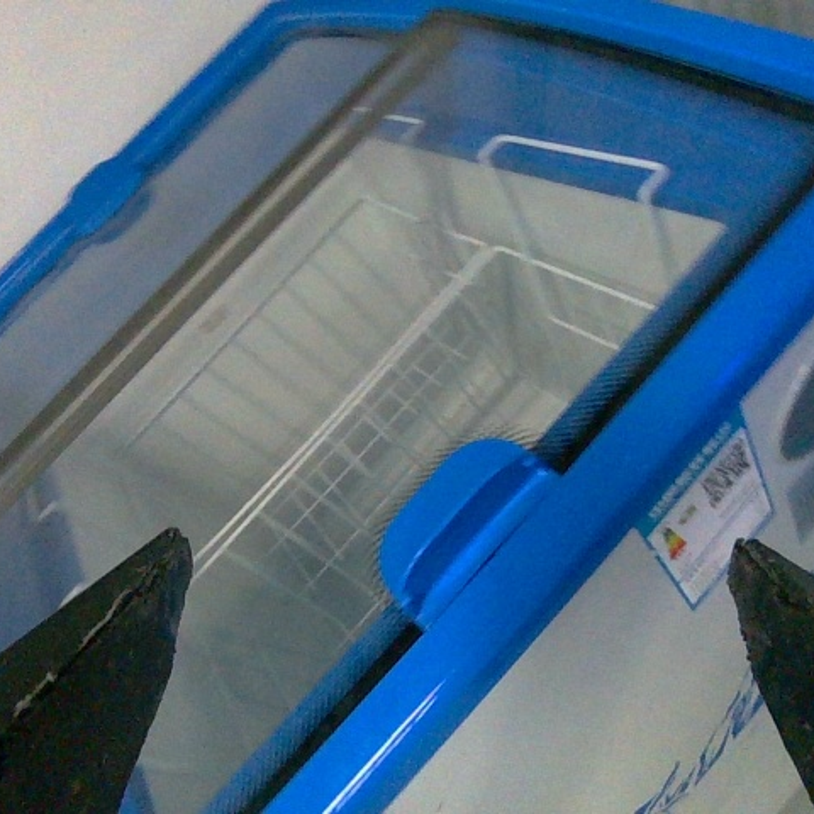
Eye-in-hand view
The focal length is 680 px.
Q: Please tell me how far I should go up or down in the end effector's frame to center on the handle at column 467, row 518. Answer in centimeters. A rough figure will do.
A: down 7 cm
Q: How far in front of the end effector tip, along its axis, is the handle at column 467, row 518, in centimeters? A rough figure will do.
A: 10 cm
